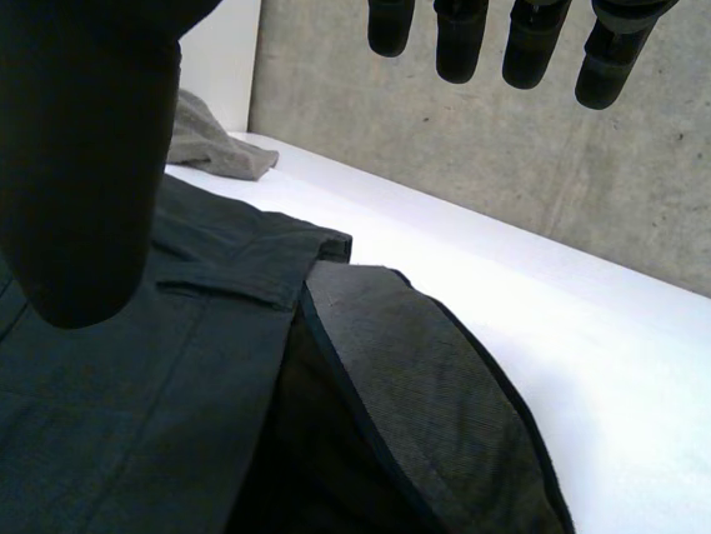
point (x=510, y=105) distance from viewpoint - 23.8 in
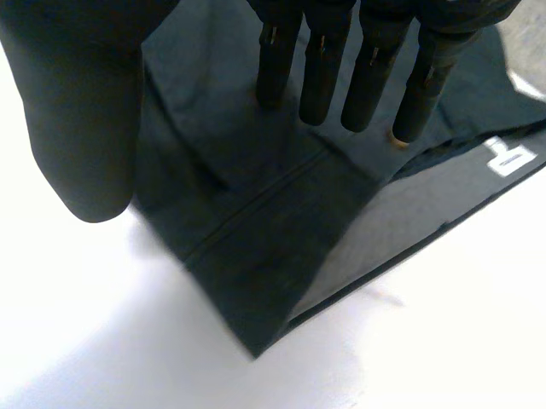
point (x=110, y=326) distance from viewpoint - 7.9 in
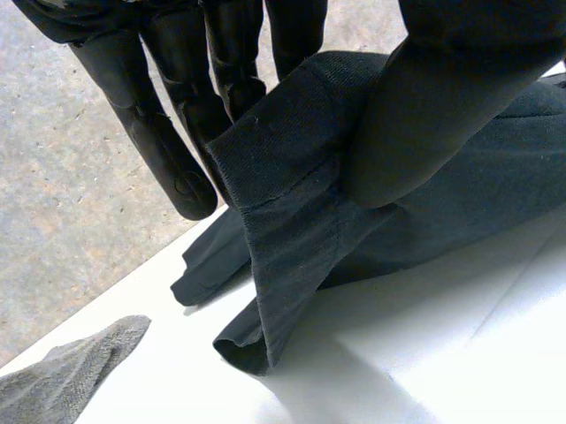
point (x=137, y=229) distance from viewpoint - 23.9 in
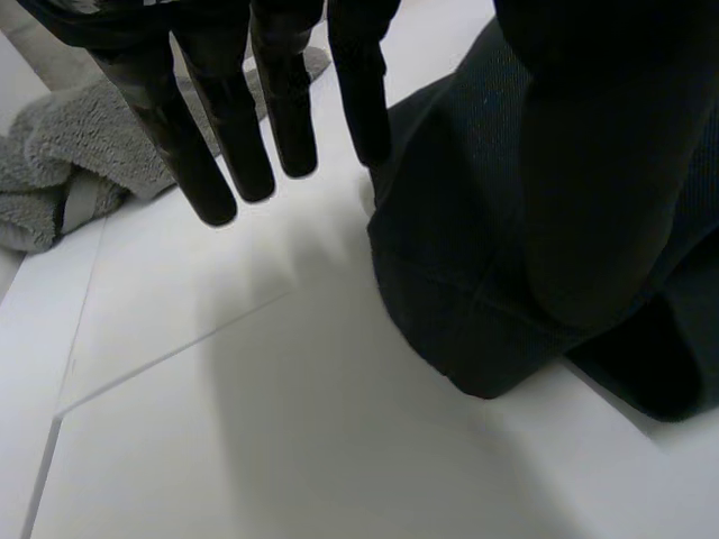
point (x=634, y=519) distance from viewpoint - 3.9 in
